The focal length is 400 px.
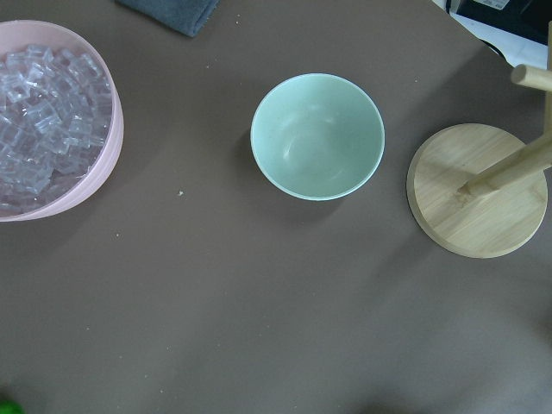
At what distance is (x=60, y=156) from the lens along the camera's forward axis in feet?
1.323

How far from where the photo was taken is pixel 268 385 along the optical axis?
1.334 ft

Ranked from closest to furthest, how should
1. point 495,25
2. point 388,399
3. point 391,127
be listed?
point 388,399 < point 391,127 < point 495,25

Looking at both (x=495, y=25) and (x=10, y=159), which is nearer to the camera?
(x=10, y=159)

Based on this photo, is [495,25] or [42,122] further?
[495,25]

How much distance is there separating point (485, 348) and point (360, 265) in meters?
0.152

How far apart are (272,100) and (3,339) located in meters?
0.379

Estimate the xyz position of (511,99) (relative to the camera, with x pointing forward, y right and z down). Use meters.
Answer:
(0.465, 0.273, -0.124)

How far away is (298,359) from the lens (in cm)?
41.1

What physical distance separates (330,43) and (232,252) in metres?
0.276

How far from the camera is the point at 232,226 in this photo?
0.440 metres

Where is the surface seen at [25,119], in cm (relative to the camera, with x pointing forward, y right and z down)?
(41.1, -26.0, -8.9)

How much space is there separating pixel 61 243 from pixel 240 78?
0.275 metres

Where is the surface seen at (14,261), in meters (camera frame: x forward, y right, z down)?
(0.435, -0.287, 0.061)

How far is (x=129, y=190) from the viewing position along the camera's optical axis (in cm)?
44.9

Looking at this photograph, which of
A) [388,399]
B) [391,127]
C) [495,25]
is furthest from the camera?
[495,25]

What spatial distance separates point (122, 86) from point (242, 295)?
284 millimetres

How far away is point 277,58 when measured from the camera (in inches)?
18.87

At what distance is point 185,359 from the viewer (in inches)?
16.25

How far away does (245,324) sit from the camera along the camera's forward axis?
1.374ft

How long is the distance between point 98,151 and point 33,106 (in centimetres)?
9.4

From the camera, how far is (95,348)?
0.416 metres

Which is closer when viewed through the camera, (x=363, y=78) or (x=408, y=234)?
(x=408, y=234)
